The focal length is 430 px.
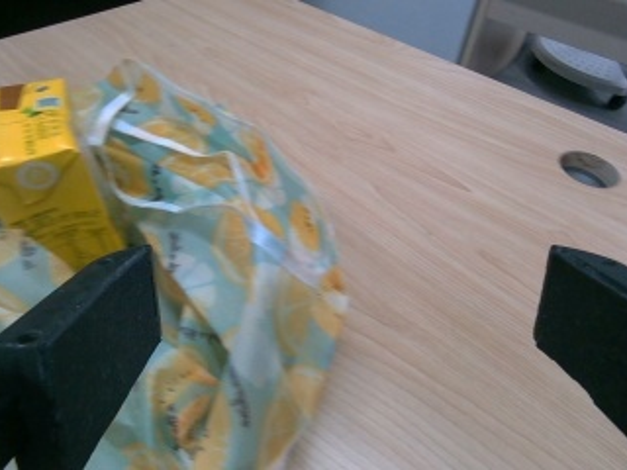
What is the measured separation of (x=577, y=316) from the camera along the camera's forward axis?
0.273 feet

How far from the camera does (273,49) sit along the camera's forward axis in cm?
47.7

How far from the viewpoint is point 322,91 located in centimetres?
42.3

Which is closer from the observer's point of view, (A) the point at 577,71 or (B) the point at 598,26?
(B) the point at 598,26

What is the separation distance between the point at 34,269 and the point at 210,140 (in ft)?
0.379

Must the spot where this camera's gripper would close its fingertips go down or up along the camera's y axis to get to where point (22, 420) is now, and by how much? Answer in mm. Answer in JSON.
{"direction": "down", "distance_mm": 20}

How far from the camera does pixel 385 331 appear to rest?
24.8 cm

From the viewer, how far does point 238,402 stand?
0.171 metres

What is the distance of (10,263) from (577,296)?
0.212 meters

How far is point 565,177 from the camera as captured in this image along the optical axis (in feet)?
1.158

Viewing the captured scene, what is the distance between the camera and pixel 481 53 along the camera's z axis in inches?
56.69

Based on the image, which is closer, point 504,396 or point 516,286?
point 504,396

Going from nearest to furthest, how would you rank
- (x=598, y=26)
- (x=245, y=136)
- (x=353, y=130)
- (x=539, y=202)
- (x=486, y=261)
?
(x=245, y=136) → (x=486, y=261) → (x=539, y=202) → (x=353, y=130) → (x=598, y=26)

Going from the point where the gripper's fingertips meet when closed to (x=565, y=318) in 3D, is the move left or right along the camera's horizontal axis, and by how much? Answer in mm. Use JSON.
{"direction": "right", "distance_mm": 43}

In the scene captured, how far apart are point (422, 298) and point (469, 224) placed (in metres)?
0.080

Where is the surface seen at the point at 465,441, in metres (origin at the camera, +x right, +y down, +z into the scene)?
(0.075, 0.102, 0.209)

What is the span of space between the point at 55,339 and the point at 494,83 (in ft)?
1.609

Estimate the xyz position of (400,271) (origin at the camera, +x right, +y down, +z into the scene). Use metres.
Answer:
(0.057, 0.024, 0.278)

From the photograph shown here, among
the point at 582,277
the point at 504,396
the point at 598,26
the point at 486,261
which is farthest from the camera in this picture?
the point at 598,26

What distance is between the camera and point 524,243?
0.984ft

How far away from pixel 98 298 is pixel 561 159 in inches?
15.62

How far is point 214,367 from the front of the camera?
195 mm

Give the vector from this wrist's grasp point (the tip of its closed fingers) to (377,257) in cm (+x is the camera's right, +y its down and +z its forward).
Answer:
(3.4, 0.9, 17.2)

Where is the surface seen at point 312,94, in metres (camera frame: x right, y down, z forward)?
(-0.001, -0.137, 0.416)

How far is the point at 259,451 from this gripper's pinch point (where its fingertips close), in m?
0.111

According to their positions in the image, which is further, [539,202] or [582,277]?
[539,202]

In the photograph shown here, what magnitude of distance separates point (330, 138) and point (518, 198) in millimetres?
160
